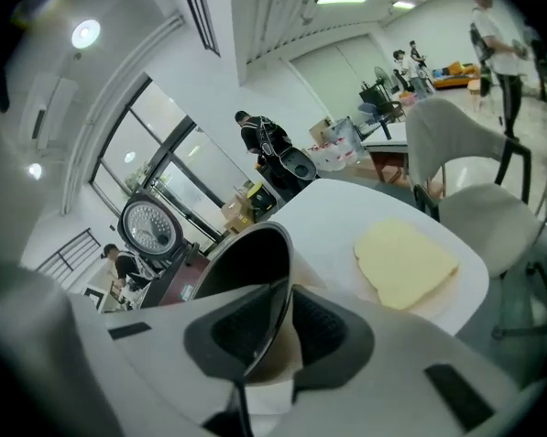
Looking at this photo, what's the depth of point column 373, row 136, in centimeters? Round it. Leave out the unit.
100
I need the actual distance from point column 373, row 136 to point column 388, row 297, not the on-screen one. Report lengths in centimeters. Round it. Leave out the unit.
147
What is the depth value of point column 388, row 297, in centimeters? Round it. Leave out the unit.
12
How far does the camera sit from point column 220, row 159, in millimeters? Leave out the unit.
2923
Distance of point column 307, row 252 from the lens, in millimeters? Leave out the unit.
310
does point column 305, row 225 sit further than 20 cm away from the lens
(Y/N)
Y
